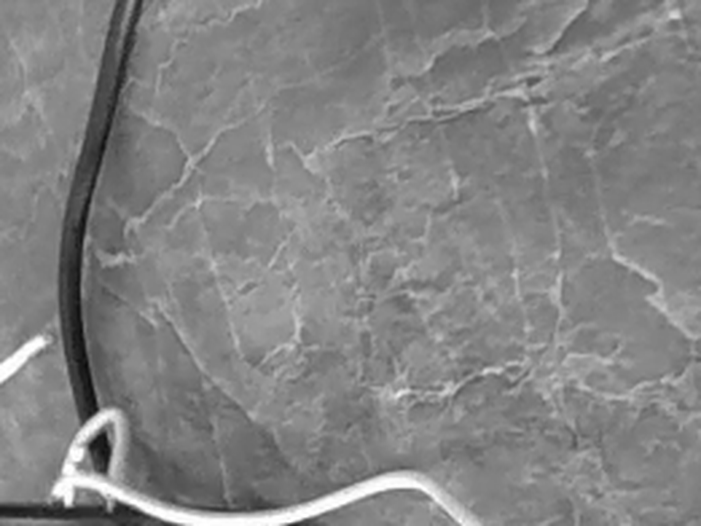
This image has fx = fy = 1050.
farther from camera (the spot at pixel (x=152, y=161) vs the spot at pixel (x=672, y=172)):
the spot at pixel (x=152, y=161)
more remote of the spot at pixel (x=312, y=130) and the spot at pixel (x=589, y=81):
the spot at pixel (x=312, y=130)
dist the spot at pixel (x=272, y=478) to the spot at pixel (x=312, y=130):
46 millimeters
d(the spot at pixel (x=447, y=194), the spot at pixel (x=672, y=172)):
29 millimeters
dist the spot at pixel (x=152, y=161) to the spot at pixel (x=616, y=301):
81 millimeters
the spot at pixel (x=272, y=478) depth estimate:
142 millimeters
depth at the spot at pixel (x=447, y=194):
118 millimeters
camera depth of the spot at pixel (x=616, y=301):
102 millimeters
